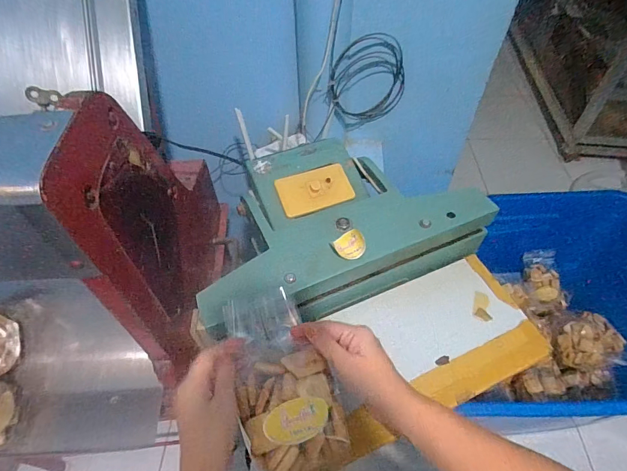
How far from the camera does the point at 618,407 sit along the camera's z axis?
3.407ft

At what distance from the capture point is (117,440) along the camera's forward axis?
2.085ft

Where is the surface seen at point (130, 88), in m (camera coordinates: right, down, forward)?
(-0.301, -0.242, 0.622)

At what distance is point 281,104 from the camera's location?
94.6 centimetres

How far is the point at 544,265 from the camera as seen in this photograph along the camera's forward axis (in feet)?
3.880

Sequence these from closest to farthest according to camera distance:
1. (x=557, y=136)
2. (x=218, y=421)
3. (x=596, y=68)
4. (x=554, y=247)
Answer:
(x=218, y=421)
(x=554, y=247)
(x=596, y=68)
(x=557, y=136)

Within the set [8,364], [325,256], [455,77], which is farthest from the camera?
[455,77]

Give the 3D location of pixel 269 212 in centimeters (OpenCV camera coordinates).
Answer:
(-6.9, -3.6, 60.2)

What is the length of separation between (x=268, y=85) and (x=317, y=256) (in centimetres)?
58.2

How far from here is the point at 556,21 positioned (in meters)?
2.065

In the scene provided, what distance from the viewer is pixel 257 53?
2.864ft

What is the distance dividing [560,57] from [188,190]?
2181 millimetres

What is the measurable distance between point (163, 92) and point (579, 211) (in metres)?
1.204

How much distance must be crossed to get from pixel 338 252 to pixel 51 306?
1.800ft

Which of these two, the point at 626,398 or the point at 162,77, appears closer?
the point at 162,77

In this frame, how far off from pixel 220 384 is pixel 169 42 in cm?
78.0

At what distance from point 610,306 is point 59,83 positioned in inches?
56.98

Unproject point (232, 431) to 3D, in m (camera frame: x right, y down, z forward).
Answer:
(-0.078, 0.188, 0.364)

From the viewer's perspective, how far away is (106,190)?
0.429 meters

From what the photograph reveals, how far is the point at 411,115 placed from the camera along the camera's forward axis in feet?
3.142

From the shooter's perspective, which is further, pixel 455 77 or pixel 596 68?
pixel 596 68

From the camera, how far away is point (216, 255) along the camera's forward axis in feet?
3.011

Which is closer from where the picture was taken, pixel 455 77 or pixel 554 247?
pixel 455 77
